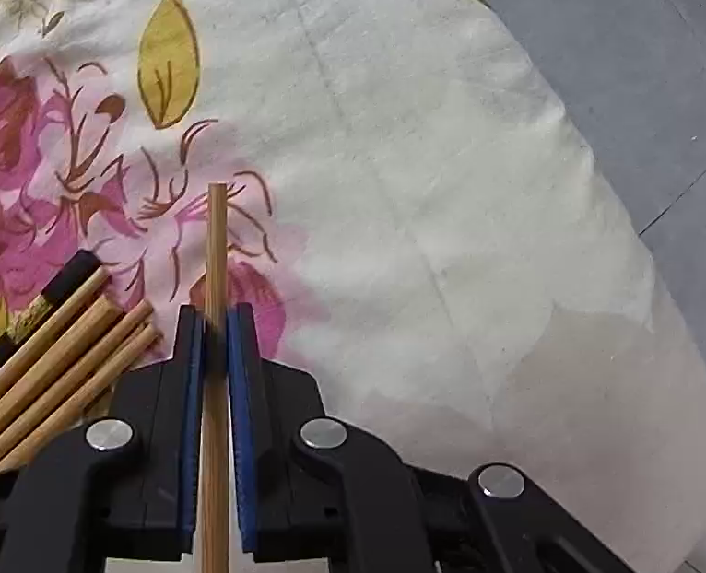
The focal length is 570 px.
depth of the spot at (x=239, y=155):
16.9 cm
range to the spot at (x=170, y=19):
17.2 cm
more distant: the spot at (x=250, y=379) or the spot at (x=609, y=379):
the spot at (x=609, y=379)
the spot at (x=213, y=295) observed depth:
12.9 cm
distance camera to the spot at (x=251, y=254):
16.8 cm
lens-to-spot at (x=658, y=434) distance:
16.0 cm
